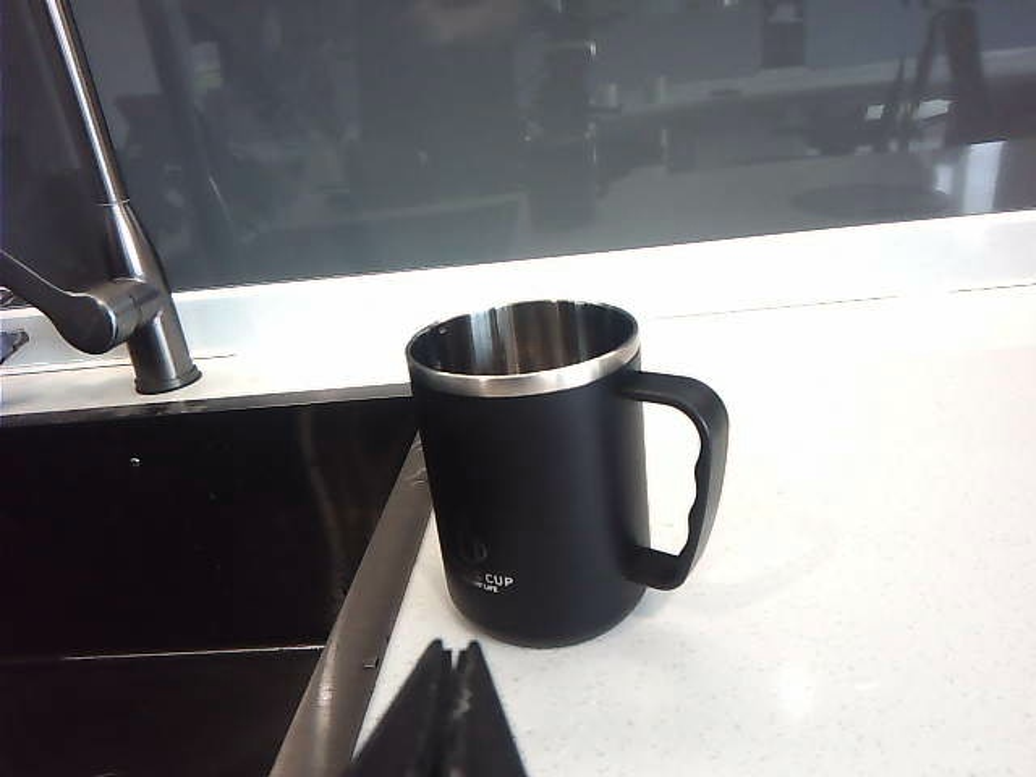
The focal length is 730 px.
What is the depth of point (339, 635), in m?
0.29
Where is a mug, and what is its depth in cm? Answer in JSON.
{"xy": [526, 486], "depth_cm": 24.1}
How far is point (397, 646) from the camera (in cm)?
28.0
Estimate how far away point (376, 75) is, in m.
0.57
